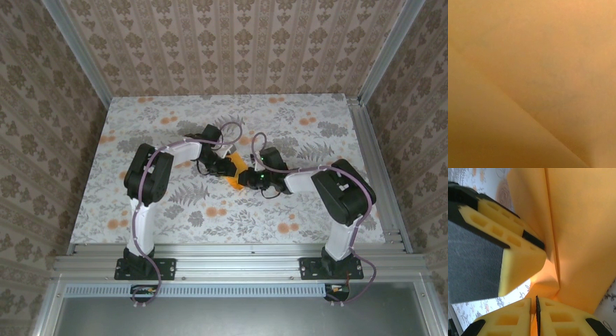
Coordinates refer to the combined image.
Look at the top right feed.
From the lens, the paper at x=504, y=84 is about 2.8 inches away.
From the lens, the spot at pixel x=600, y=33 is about 3.2 inches away.
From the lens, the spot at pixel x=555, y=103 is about 3.1 inches away.
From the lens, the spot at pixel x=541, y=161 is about 3.1 inches away.
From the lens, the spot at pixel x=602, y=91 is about 3.3 inches away.
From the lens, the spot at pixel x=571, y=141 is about 3.3 inches away.
